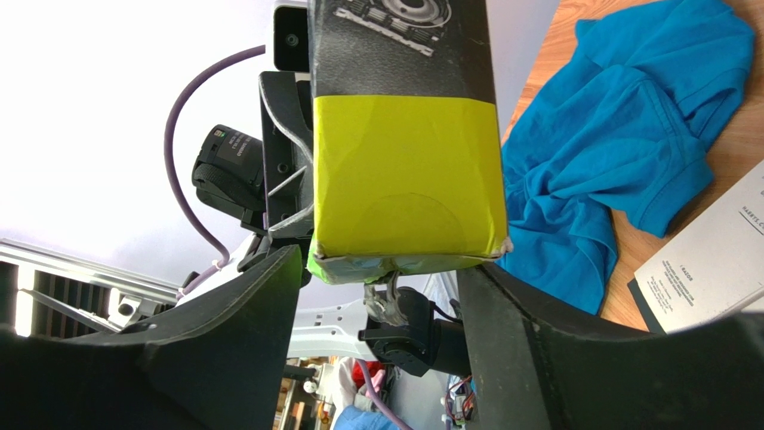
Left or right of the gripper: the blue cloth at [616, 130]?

It's right for the blue cloth at [616, 130].

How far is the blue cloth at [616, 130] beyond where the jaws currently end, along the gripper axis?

7.3 in.

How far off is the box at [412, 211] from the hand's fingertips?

I'd put it at 2.1 in.

